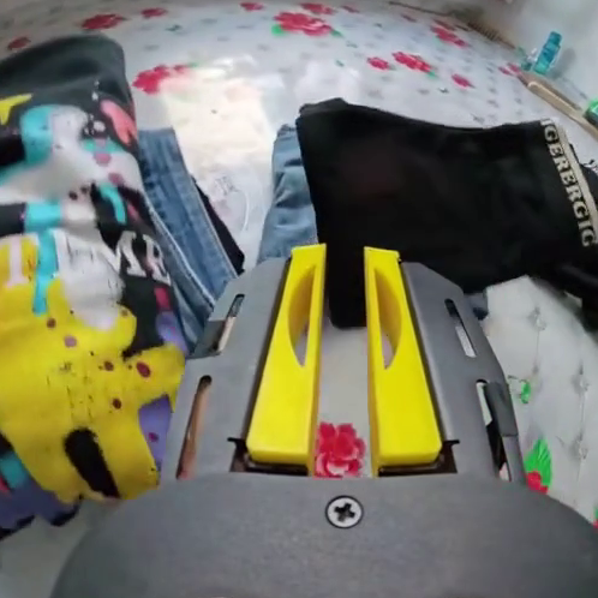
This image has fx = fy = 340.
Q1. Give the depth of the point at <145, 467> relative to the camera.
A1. It's roughly 11.3 centimetres from the lens.

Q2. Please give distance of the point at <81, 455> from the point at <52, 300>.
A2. Looks like 5.7 centimetres.

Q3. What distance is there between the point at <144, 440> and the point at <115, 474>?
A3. About 1.8 centimetres.

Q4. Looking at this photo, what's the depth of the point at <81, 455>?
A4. It's roughly 10.0 centimetres from the lens.

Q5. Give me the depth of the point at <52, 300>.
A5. 11.3 centimetres or so.

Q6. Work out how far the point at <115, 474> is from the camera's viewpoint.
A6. Depth: 10.6 centimetres.

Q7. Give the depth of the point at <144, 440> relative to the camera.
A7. I'd say 11.7 centimetres.

